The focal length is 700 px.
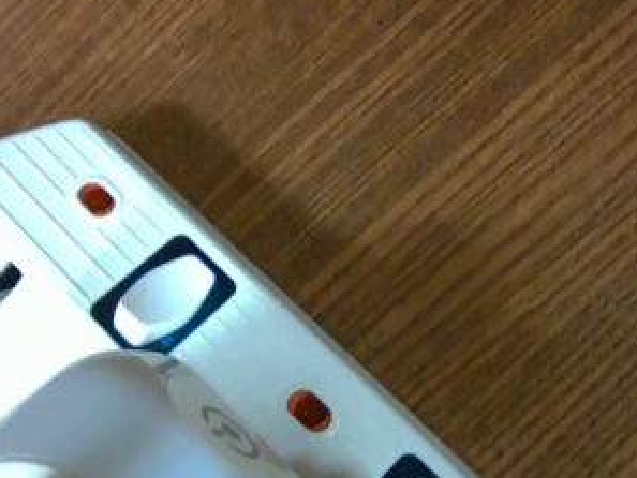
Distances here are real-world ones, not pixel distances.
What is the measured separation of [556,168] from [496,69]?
23mm

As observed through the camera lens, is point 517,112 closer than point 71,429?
No

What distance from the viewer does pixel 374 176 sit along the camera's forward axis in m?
0.138

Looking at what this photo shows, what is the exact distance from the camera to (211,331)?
119 millimetres

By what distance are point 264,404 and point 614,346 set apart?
62 millimetres

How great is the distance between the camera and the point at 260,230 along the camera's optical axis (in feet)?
0.467

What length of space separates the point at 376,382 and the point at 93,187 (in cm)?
6.3

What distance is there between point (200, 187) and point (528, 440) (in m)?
0.082

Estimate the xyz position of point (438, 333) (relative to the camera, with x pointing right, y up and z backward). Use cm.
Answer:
(2.3, -1.8, -12.8)

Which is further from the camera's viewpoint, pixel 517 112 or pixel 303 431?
pixel 517 112

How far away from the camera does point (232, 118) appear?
149 mm

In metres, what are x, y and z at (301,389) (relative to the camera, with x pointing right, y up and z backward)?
(-0.003, -0.025, -0.114)

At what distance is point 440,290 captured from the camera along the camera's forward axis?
13.0cm

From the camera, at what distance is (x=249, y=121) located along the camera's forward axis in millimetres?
148

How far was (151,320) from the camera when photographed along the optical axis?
0.398 ft

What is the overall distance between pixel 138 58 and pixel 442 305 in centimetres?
8.6

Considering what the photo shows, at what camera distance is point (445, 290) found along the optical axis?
0.425ft

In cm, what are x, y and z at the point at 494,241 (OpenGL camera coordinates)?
(3.3, 0.0, -12.9)

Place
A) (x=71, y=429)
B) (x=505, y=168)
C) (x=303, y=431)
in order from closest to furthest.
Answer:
(x=71, y=429) < (x=303, y=431) < (x=505, y=168)

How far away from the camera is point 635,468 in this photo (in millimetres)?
114

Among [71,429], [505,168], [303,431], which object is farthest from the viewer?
[505,168]

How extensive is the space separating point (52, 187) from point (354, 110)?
0.059 meters

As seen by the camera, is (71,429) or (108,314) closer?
(71,429)
